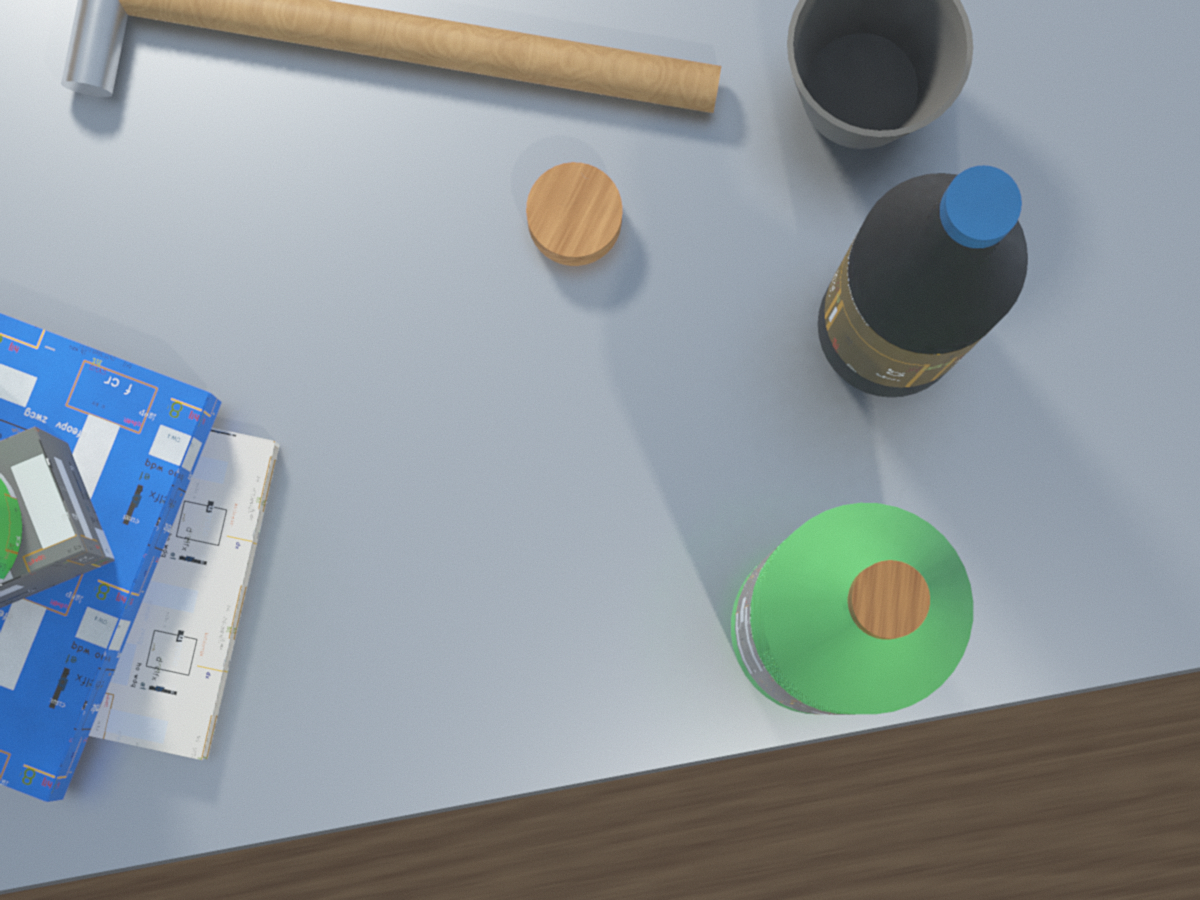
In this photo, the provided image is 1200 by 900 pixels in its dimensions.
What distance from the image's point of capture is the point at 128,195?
1.26m

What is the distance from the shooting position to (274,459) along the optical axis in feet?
4.07

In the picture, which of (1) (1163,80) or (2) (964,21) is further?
(1) (1163,80)

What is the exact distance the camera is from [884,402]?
4.090 ft

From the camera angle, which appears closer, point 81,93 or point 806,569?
point 806,569

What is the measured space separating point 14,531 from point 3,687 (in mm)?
117

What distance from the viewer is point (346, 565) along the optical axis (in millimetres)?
1237

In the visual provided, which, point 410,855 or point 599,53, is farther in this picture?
point 410,855

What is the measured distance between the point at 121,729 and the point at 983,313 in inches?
18.91

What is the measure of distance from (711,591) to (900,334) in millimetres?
221

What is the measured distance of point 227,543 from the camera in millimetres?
1220

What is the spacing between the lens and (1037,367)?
1249 mm

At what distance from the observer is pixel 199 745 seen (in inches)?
47.61

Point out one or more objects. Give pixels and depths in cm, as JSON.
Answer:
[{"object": "cup", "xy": [878, 65], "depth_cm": 126.2}]

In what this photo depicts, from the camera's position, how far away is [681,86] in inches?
48.80

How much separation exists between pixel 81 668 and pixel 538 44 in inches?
15.36

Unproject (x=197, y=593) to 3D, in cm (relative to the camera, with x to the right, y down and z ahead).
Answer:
(-20.3, 7.2, 121.8)

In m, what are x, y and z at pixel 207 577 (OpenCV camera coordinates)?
(-0.198, 0.064, 1.218)
